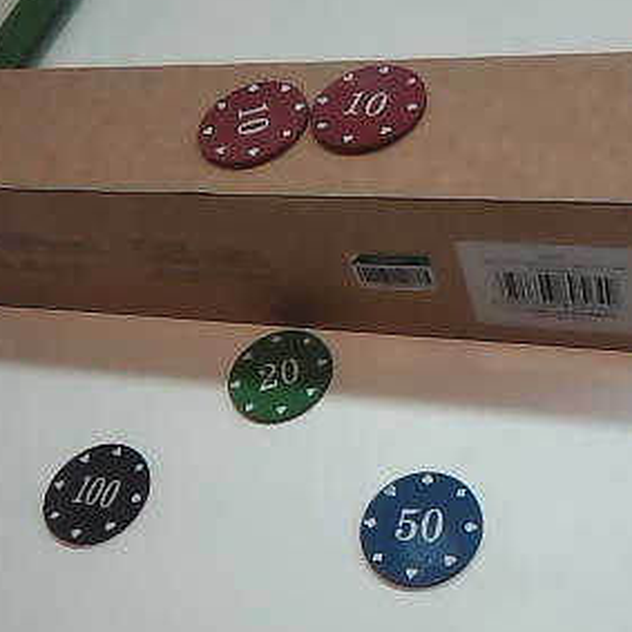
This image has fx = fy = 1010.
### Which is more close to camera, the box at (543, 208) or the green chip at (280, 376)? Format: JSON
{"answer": "box"}

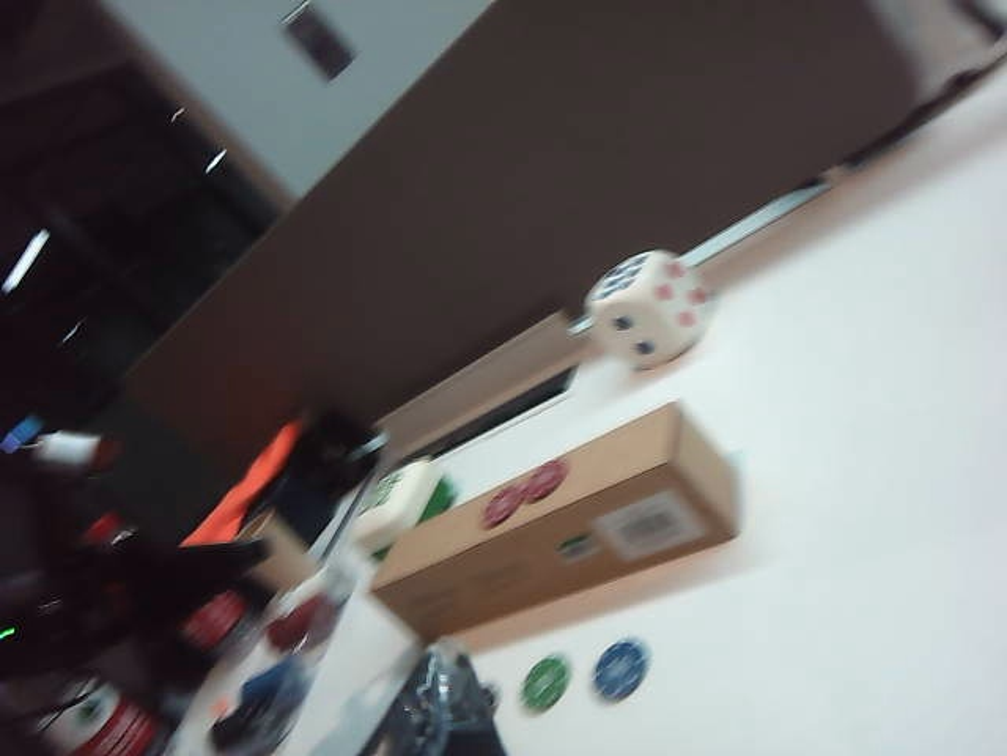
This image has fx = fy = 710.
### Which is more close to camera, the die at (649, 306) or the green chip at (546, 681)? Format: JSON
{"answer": "green chip"}

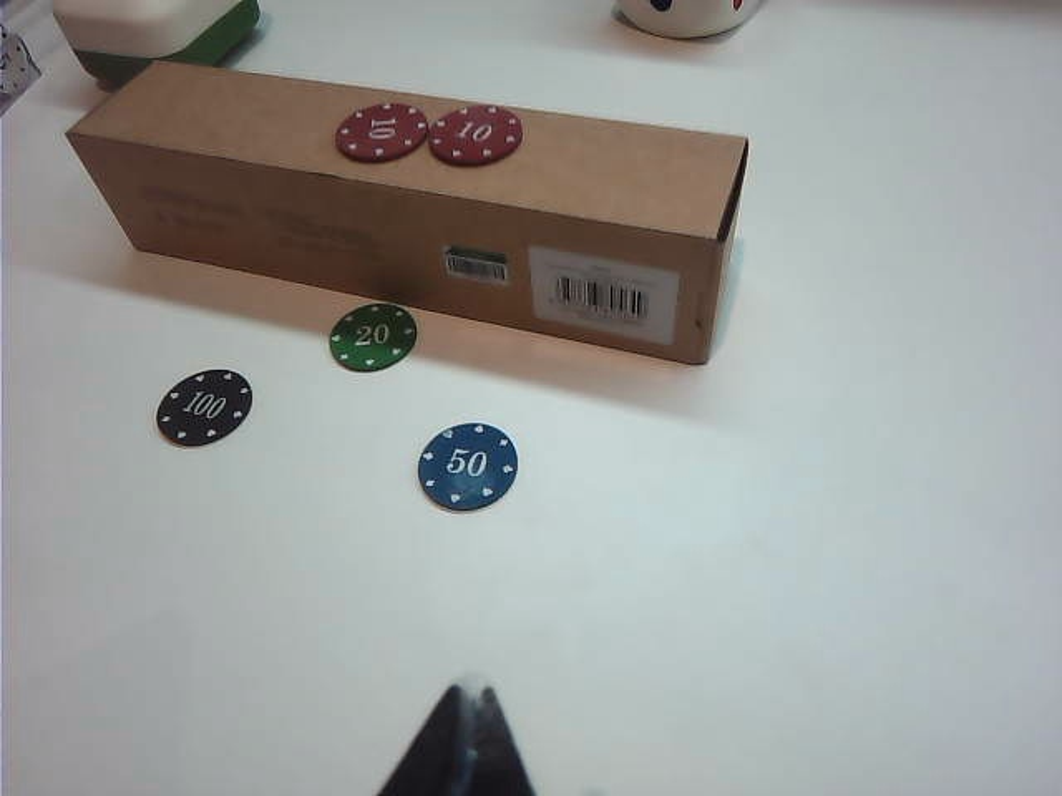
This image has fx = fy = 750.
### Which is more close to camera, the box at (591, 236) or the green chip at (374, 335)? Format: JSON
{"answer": "box"}

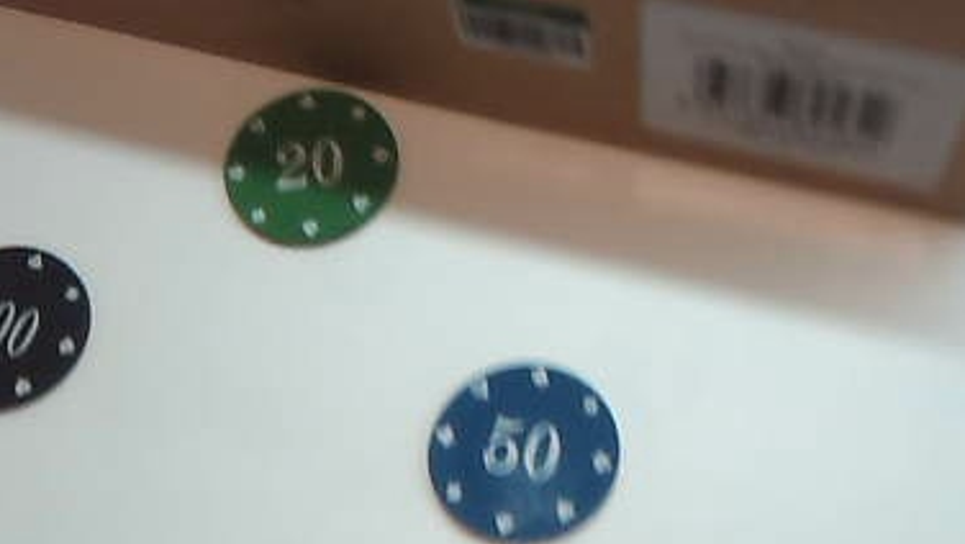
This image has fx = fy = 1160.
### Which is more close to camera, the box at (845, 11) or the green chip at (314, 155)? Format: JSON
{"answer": "box"}

